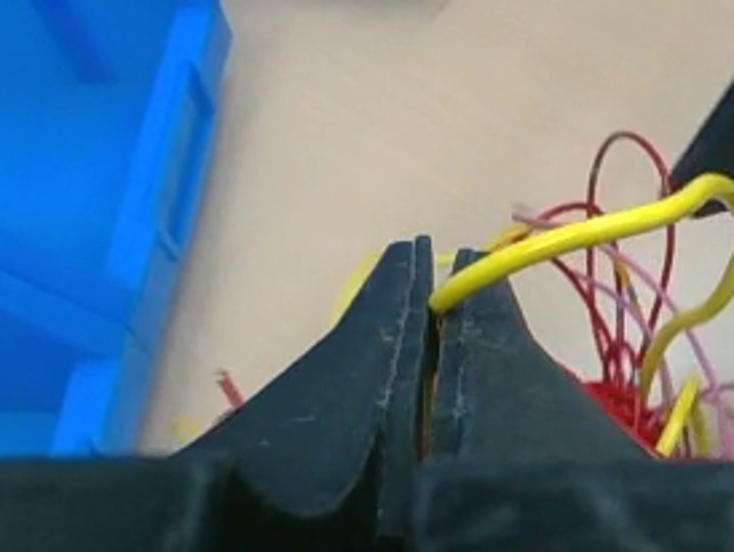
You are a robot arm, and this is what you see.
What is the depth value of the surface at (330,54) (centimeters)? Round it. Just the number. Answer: 48
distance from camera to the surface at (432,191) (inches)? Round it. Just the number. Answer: 17
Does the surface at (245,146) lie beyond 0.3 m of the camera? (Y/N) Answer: Y
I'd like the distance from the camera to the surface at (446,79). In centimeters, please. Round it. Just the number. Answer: 46
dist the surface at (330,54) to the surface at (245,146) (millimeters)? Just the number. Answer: 60
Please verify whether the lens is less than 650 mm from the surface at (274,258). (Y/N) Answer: Y
